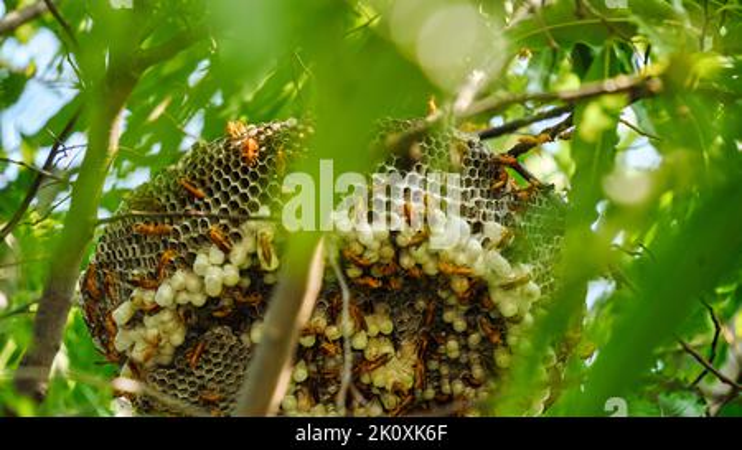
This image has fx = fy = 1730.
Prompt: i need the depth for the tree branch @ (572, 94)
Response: 92.0 centimeters from the camera.

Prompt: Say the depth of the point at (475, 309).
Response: Somewhere near 114.7 centimeters.

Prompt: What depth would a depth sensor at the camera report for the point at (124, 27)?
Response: I'd say 109.7 centimeters.

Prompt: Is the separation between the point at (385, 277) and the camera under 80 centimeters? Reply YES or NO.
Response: NO

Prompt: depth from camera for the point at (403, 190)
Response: About 110.5 centimeters from the camera.

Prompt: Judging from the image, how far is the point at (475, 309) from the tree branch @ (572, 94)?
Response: roughly 26.2 centimeters

